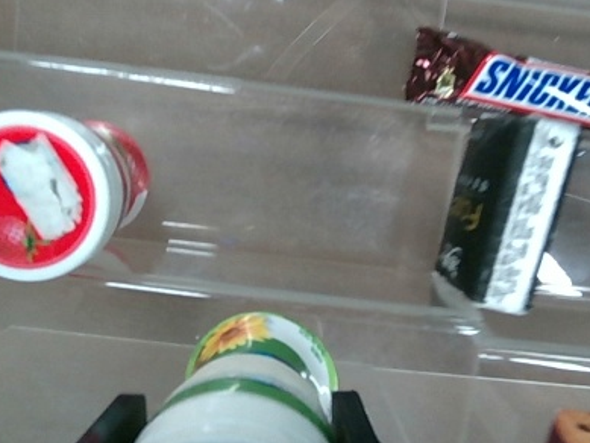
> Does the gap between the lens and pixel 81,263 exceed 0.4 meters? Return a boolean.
false
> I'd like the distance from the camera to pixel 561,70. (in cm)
Roughly 31.3 centimeters.
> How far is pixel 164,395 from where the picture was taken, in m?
Depth: 0.366 meters.
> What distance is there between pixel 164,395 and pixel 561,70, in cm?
~29.8 centimeters
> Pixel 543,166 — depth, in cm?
About 22.2 centimeters from the camera.
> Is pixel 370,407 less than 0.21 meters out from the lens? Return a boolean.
false
